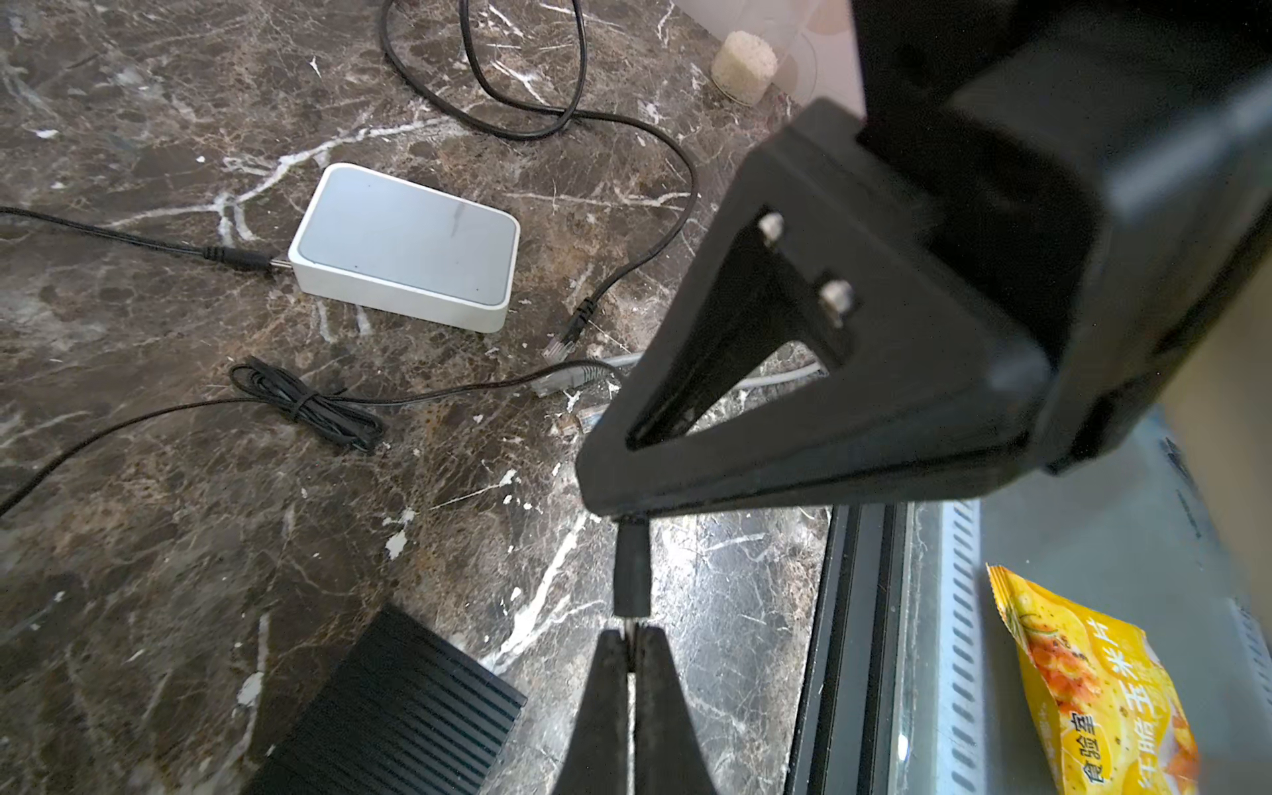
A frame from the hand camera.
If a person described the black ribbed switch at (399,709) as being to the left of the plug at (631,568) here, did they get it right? Yes.
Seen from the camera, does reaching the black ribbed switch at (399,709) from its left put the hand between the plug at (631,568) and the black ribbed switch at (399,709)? No.
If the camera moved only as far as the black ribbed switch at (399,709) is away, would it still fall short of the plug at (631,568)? No.
